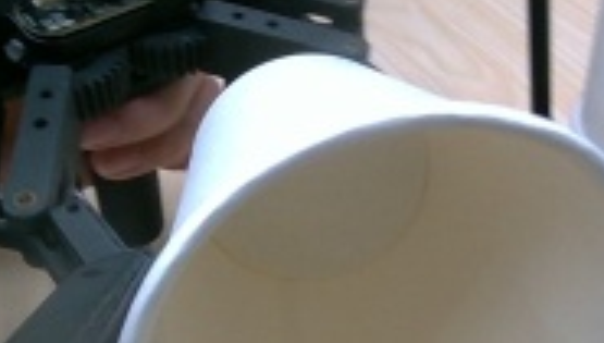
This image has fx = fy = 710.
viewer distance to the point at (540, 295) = 10.4cm
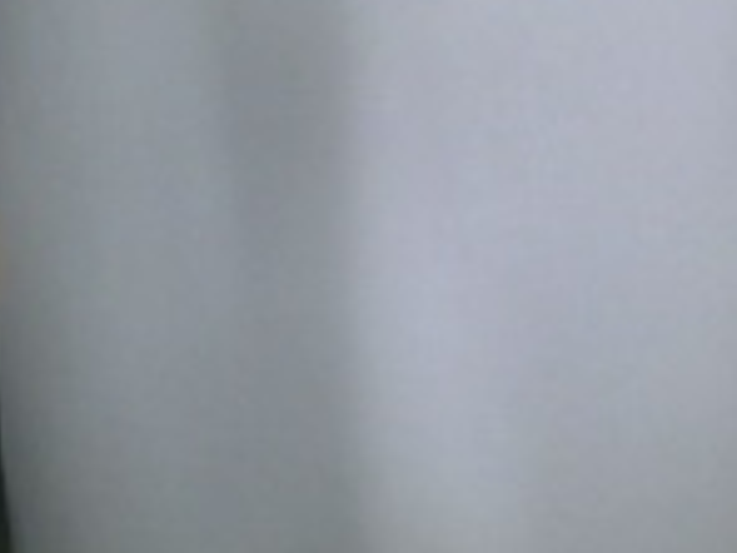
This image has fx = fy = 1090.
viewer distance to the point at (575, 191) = 5.5cm
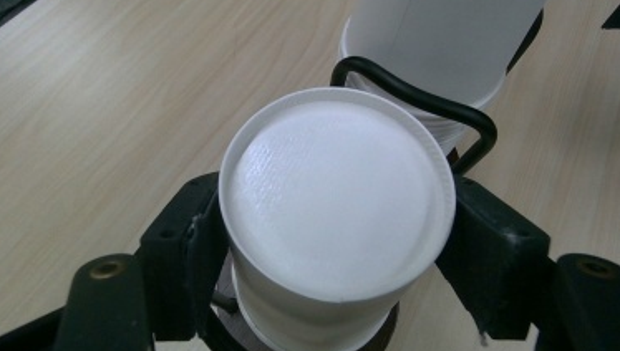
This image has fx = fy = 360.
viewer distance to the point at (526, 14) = 11.9cm
